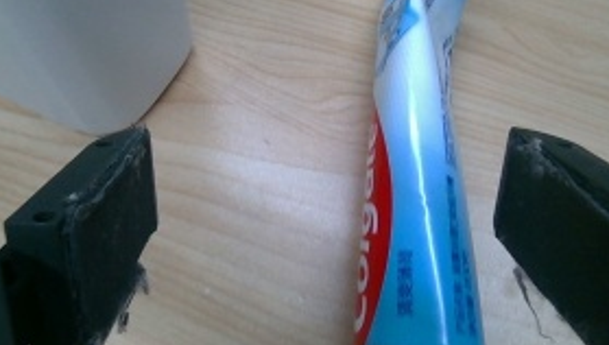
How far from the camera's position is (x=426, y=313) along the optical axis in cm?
12.9

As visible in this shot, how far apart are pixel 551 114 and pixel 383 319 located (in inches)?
5.05

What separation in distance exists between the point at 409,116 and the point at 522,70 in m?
0.09

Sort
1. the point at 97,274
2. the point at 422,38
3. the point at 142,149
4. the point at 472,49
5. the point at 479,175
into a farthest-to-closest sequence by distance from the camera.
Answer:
the point at 472,49 > the point at 479,175 > the point at 422,38 > the point at 142,149 > the point at 97,274

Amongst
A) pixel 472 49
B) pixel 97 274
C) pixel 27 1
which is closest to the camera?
pixel 97 274

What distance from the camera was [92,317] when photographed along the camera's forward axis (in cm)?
7.1

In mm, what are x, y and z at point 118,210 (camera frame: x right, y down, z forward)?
(-32, 7, 81)

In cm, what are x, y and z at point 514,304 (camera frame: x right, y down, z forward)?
(7.2, 4.5, 16.9)

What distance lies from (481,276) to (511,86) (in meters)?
0.09

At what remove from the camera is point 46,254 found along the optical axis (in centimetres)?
6.5

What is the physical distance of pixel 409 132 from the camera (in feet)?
0.51

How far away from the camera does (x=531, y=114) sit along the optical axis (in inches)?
8.06

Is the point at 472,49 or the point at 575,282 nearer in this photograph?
the point at 575,282

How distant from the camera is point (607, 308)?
0.07 metres

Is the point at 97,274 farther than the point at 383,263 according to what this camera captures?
No

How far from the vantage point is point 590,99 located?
0.690ft

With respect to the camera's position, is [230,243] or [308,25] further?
[308,25]

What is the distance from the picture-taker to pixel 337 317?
0.17 metres

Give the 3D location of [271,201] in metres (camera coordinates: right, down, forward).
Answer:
(-0.013, 0.011, 0.182)

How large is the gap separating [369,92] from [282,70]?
40 millimetres

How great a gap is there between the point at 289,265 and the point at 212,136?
2.41 inches

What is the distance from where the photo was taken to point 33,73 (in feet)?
0.49

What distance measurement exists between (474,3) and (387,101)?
4.23 inches
